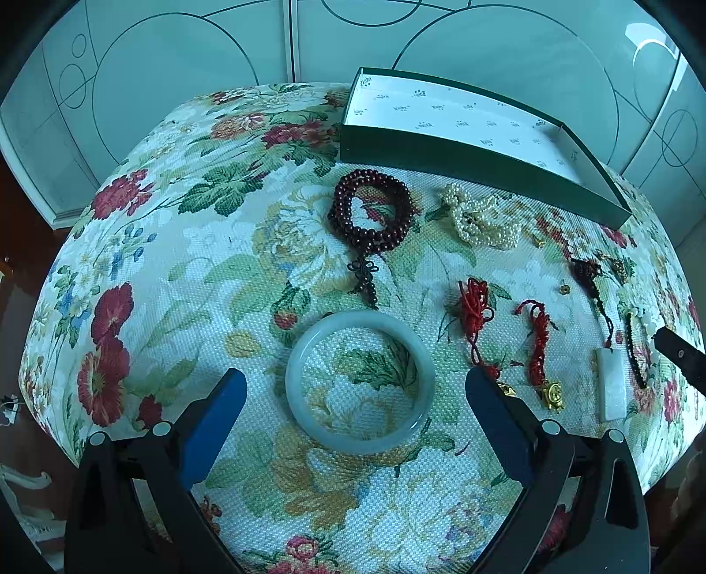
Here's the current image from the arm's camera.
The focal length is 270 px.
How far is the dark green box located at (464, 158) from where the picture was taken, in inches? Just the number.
7.1
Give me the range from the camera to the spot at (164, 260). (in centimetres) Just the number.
15.4
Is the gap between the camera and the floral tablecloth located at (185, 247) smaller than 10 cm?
no
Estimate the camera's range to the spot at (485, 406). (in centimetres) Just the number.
8.9
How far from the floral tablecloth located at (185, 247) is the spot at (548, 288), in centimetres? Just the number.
25.6
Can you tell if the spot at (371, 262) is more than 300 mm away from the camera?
no
